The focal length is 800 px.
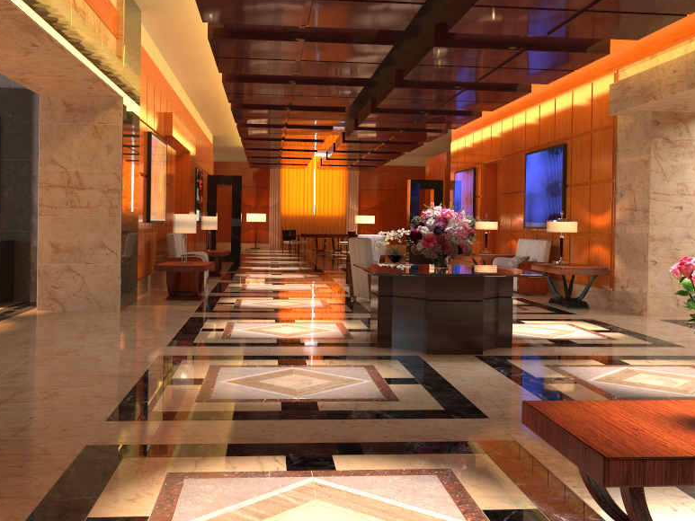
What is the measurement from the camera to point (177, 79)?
55.2 feet

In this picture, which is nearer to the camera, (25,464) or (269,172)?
(25,464)

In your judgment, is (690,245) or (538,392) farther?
(690,245)

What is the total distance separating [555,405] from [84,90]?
817cm

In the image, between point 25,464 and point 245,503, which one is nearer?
point 245,503

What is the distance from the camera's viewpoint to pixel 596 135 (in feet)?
39.8

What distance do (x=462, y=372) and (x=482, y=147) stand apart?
12907 mm

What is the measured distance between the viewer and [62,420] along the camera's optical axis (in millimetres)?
4674

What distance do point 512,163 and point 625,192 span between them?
521 cm

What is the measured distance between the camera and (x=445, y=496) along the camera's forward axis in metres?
3.50

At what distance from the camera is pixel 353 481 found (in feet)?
12.1

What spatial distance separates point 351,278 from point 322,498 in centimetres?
883

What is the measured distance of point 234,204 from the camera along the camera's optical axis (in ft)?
75.1

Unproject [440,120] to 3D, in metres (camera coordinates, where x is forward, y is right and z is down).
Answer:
(16.02, 1.87, -2.83)

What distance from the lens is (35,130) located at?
36.3 ft

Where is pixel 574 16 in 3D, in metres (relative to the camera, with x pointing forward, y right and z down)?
(7.95, 2.29, -2.46)

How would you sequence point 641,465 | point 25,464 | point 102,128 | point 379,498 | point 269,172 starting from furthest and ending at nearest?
point 269,172 > point 102,128 > point 25,464 > point 379,498 > point 641,465

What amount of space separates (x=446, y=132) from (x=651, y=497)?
1518 centimetres

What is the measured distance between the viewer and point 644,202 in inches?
421

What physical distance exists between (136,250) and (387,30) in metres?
4.80

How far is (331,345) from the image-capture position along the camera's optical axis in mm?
7701

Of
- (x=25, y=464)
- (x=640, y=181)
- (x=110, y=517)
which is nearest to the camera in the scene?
(x=110, y=517)

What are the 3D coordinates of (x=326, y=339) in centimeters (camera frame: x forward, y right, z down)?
(804, -21, 80)
